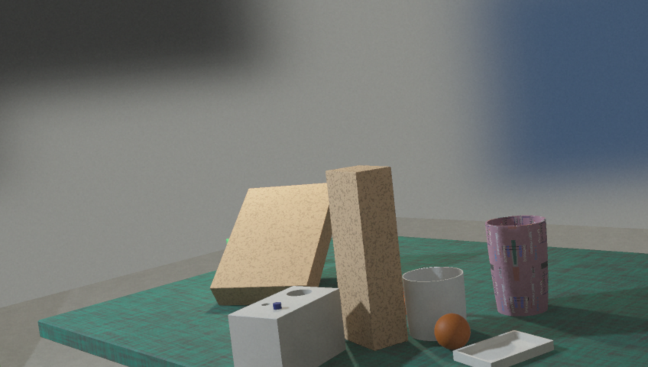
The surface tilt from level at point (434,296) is 90 degrees.
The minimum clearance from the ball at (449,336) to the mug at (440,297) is 13 mm.
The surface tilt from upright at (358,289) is 0 degrees.
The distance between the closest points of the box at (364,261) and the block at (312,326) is 20 mm.
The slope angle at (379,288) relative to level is 90 degrees.
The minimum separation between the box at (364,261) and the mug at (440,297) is 9 mm.
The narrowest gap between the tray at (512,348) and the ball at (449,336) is 10 mm.
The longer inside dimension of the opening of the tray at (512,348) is 91 mm.
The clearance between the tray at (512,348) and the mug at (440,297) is 58 mm.
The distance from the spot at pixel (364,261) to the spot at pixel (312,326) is 101 mm.
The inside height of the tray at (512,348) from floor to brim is 8 mm.
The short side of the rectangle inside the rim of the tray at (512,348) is 55 mm.
